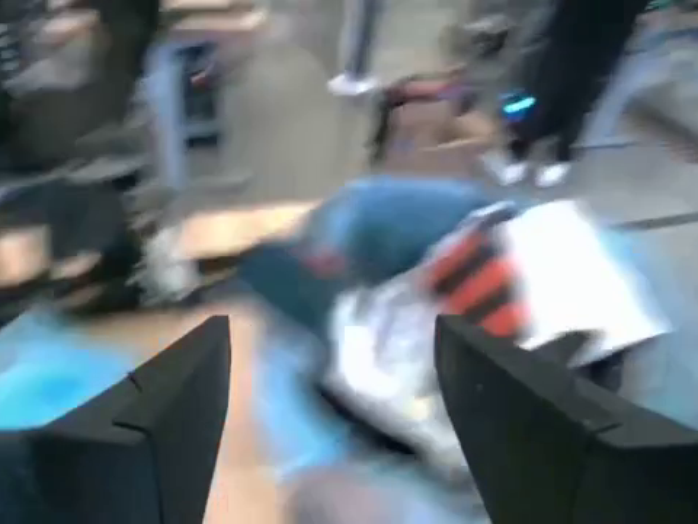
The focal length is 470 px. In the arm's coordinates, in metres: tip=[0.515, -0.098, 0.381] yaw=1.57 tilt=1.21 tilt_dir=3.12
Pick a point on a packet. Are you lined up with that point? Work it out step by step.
Packet: at (471, 284)
Where the gripper would land if lowered vertically: (311, 515)
Offset right in the picture ≈ 0.105 m
Offset up in the picture ≈ 0.142 m
Picture right, in the arm's axes = (cos(yaw), sin(yaw)) = (cos(1.57), sin(1.57)) = (0.001, 1.000)
Picture up, in the arm's axes = (-sin(yaw), cos(yaw)) = (-1.000, 0.001)
Move = offset right · picture right + offset up · picture up = 0.105 · (0.001, 1.000) + 0.142 · (-1.000, 0.001) = (-0.142, 0.105) m
Target = tip + move = (0.515, -0.098) + (-0.142, 0.105) = (0.373, 0.007) m
Length of the move = √((-0.142)² + 0.105²) = 0.177 m
Lined up (within 0.02 m)? 0.177 ≥ 0.02, so no
